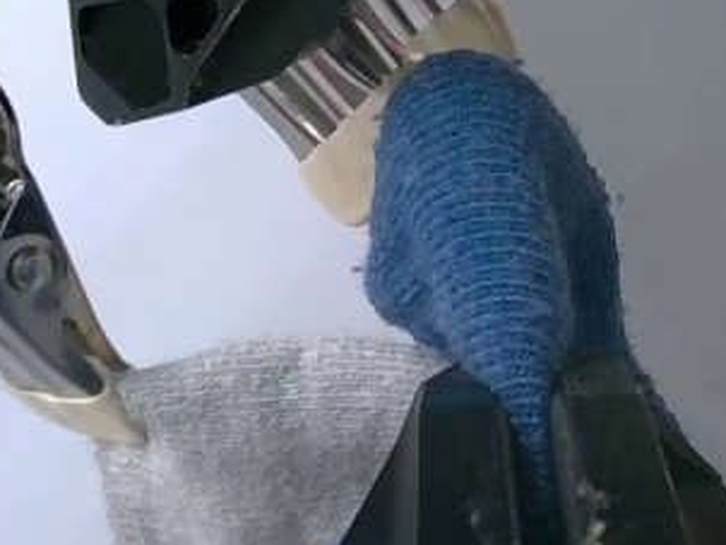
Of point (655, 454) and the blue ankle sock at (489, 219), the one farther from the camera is the blue ankle sock at (489, 219).
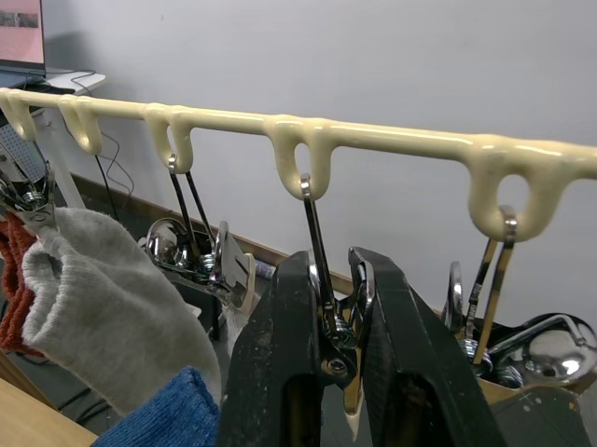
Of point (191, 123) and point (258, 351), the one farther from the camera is point (191, 123).
